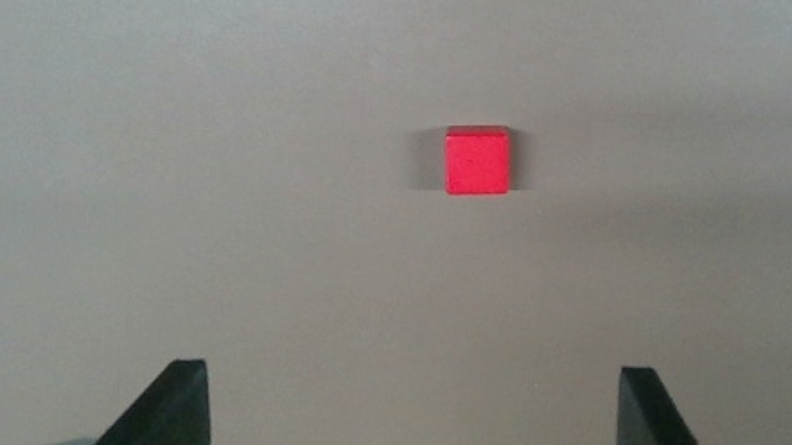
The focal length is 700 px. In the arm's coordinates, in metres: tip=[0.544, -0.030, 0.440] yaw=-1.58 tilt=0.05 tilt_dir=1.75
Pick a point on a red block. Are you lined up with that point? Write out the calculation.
Red block: at (480, 162)
Spot straight below the gripper: (470, 174)
Error right in the picture ≈ 0.008 m
Error up in the picture ≈ 0.010 m
Picture right, in the arm's axes = (cos(yaw), sin(yaw)) = (cos(-1.58), sin(-1.58)) = (-0.009, -1.000)
Picture up, in the arm's axes = (-sin(yaw), cos(yaw)) = (1.000, -0.009)
Move = error right × picture right + error up × picture up = 0.008 × (-0.009, -1.000) + 0.010 × (1.000, -0.009) = (0.010, -0.008) m
Goal = tip + move = (0.544, -0.030) + (0.010, -0.008) = (0.554, -0.038) m
Distance to move = √(0.010² + (-0.008)²) = 0.013 m
Lined up (within 0.02 m)? 0.013 < 0.02, so yes
